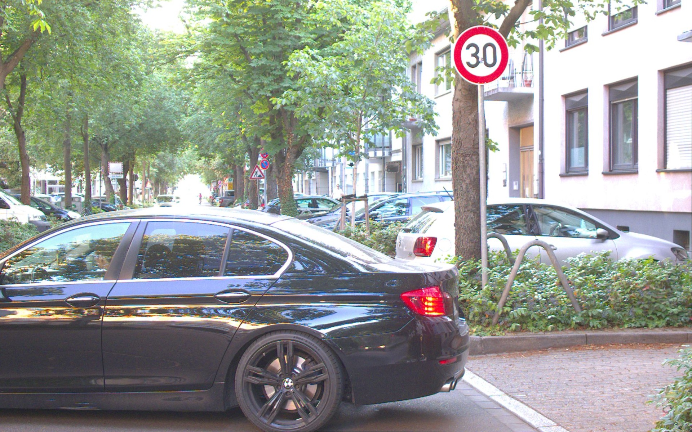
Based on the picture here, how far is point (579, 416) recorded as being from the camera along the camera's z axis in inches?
336

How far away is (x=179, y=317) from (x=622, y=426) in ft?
9.89

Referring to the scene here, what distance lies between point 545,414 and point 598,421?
18.5 inches

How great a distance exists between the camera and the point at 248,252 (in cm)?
804

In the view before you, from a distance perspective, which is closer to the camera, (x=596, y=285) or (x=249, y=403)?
(x=249, y=403)

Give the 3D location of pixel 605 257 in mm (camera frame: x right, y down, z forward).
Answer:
(3003, 520, 14149)

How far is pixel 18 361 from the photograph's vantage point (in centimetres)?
792

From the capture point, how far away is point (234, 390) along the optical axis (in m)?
7.77

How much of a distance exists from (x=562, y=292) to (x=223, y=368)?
5.59m

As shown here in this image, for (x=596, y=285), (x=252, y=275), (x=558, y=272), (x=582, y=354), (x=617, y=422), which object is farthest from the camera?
(x=558, y=272)

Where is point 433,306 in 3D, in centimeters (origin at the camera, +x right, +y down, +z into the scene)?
(55, 59, 765)

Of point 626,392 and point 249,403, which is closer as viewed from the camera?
point 249,403

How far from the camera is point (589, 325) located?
12175mm

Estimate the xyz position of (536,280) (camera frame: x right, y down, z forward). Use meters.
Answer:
(2.06, 0.73, 13.20)

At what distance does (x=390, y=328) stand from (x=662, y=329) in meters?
5.35

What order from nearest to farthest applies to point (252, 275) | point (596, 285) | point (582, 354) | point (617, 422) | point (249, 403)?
point (249, 403) < point (617, 422) < point (252, 275) < point (582, 354) < point (596, 285)

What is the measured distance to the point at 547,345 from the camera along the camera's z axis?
11.7m

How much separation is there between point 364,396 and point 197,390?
3.45ft

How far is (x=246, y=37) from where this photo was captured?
38.3m

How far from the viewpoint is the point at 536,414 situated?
866 centimetres

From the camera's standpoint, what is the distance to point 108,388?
25.6 feet

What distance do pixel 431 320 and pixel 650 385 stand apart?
119 inches

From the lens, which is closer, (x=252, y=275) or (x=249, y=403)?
(x=249, y=403)
